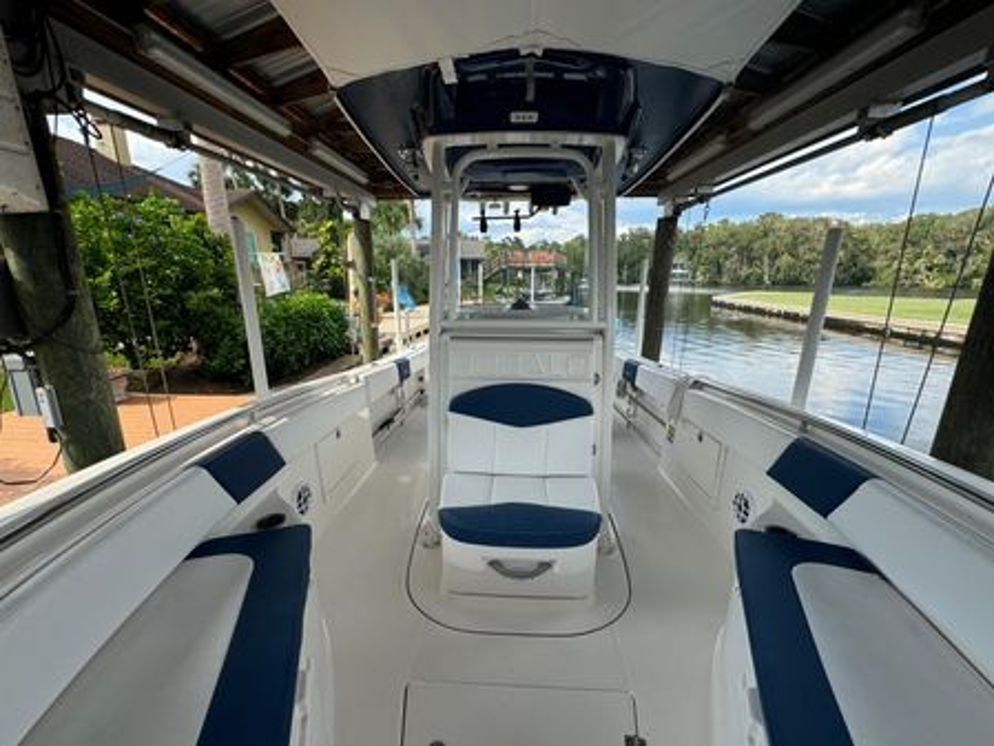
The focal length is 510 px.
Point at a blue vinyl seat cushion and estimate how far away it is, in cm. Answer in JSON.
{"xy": [521, 525], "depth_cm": 259.8}
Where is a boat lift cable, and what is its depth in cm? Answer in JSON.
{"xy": [897, 271], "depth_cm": 275.2}
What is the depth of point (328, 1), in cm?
167.8
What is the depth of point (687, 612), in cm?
276.1
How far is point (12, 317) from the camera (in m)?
2.475
